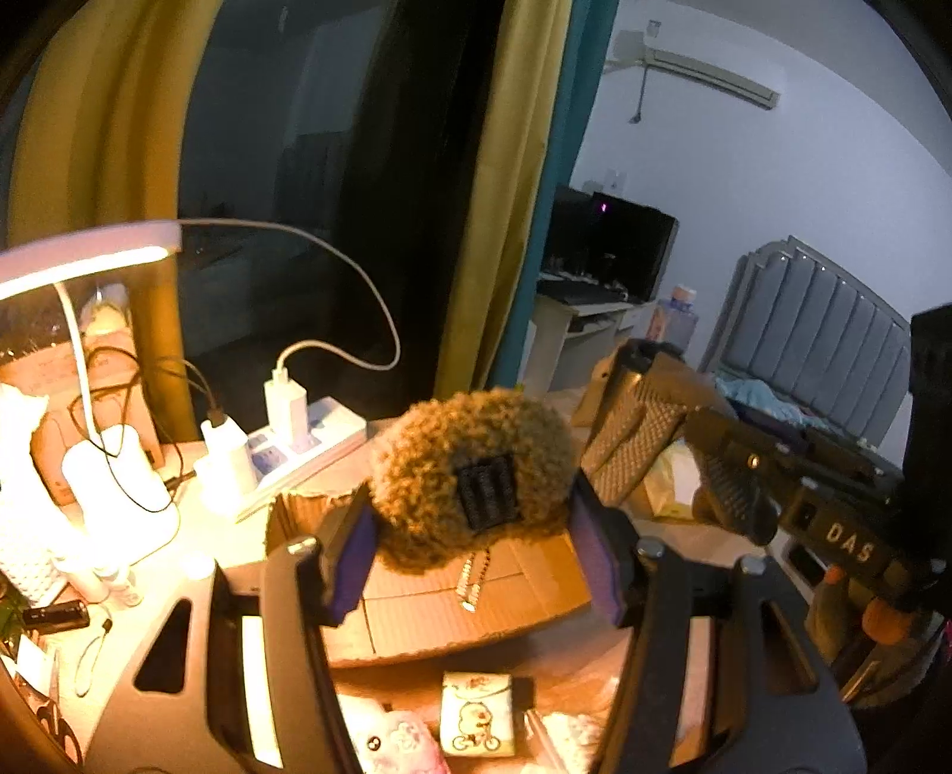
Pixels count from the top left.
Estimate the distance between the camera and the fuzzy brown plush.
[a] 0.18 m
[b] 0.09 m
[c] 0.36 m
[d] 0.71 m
b

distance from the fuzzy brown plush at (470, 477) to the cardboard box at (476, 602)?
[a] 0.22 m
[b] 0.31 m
a

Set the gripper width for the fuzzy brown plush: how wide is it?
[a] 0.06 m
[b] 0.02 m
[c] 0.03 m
a

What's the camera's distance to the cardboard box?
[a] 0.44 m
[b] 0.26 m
b

